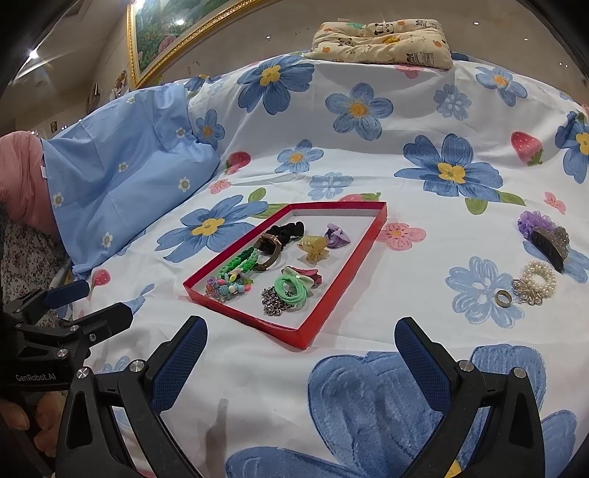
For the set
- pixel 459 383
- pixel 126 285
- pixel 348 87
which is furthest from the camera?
pixel 348 87

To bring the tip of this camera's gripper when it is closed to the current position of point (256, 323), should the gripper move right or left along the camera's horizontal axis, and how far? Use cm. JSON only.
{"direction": "left", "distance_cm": 4.2}

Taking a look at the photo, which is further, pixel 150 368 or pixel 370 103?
pixel 370 103

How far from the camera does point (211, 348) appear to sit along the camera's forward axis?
0.183m

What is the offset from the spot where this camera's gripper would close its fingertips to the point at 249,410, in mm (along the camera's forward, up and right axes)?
(4, -79, -37)

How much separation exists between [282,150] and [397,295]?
1.943 ft

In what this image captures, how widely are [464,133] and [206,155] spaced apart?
2.747 feet

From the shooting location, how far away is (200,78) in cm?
77.5

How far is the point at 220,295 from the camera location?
0.944 ft

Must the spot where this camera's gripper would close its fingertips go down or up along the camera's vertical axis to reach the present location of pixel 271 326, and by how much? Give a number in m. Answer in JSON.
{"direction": "down", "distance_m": 0.029}

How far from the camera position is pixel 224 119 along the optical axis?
685 millimetres

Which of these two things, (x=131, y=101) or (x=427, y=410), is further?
(x=131, y=101)

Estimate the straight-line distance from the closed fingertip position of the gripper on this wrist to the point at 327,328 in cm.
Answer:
9.1

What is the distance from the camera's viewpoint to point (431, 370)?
6.8 centimetres

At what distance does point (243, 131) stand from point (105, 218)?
53.3cm

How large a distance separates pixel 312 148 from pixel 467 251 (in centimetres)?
51.4

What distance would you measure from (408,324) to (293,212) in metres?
0.409

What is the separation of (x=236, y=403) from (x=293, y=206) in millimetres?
407

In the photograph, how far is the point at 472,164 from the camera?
428mm

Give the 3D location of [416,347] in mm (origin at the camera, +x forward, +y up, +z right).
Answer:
(82, -41, 50)

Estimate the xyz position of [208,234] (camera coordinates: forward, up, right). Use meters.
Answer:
(0.479, 0.041, -0.202)

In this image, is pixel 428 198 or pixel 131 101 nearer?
pixel 428 198

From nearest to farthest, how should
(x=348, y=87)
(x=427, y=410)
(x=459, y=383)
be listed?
(x=459, y=383) → (x=427, y=410) → (x=348, y=87)

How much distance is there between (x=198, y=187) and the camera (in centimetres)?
71.8

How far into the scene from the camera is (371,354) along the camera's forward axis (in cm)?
15.1

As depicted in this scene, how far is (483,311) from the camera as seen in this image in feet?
0.568

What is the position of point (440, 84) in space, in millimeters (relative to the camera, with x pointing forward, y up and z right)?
(395, 456, 383)
